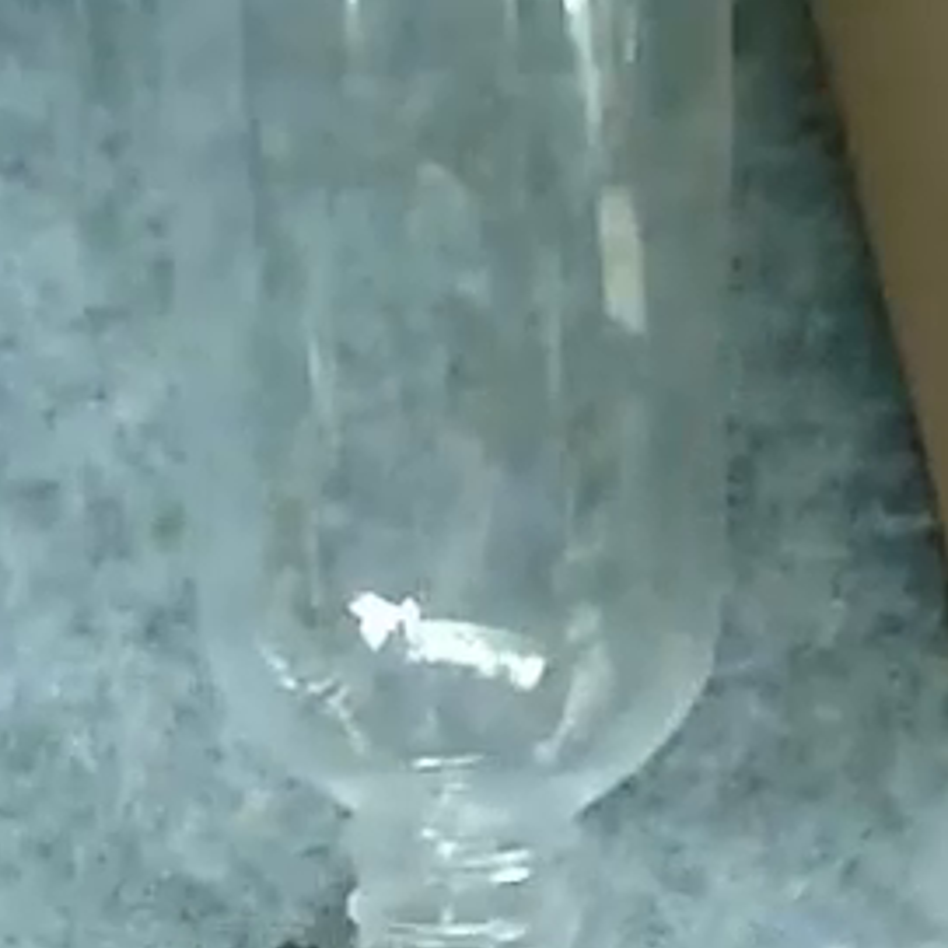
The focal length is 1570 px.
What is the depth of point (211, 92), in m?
0.136
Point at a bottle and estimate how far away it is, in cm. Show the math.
Position in the image: (442, 117)
Edges: (183, 425), (718, 425)
Size in the image = 718 - 183 = 535 px
Physical size: about 4.9 cm
Depth = focal length * physical size / size in the image = 1570 * 4.9 / 535 = 14.4 cm
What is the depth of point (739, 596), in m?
0.149
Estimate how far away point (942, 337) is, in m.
0.133
